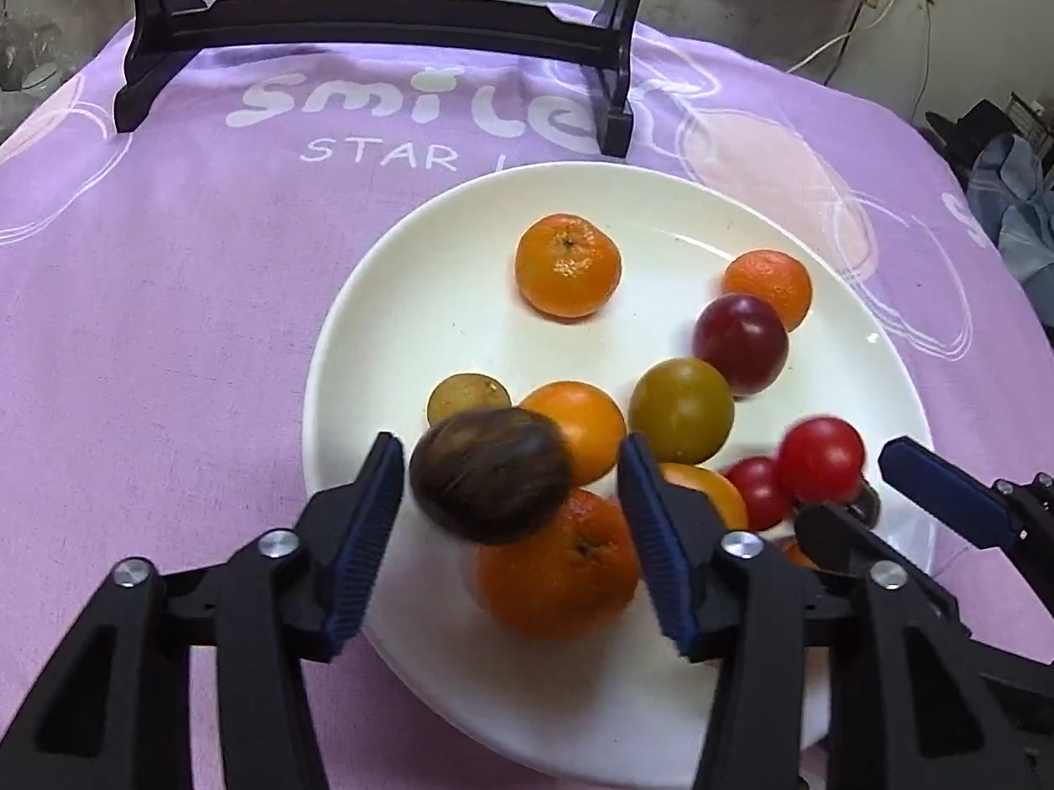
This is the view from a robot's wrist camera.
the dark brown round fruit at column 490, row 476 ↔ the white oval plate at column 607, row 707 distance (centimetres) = 9.2
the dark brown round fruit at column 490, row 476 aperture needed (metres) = 0.038
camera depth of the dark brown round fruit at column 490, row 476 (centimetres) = 10.9
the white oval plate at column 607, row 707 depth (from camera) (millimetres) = 123
